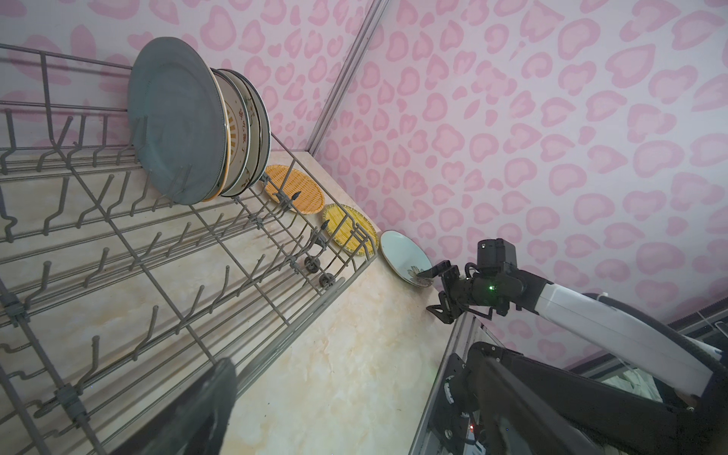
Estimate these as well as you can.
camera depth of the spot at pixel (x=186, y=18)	0.454 meters.
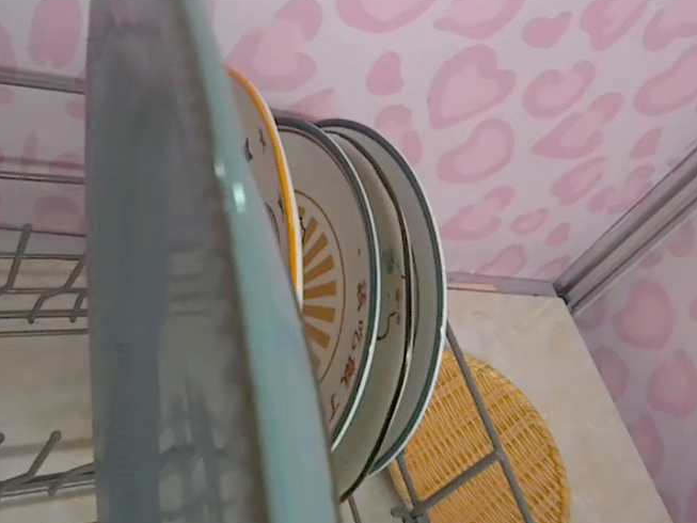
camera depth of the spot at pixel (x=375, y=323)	0.331 meters.
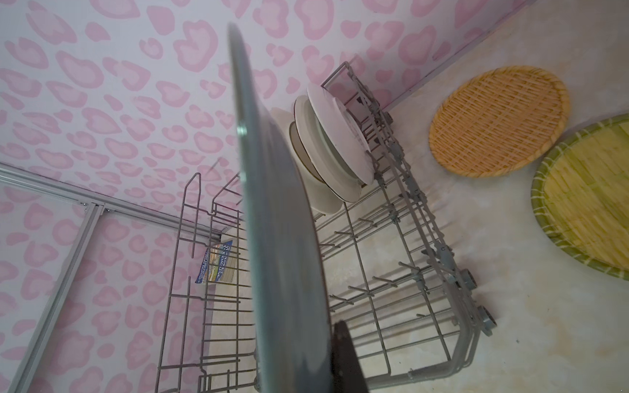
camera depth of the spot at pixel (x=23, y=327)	0.562 meters.
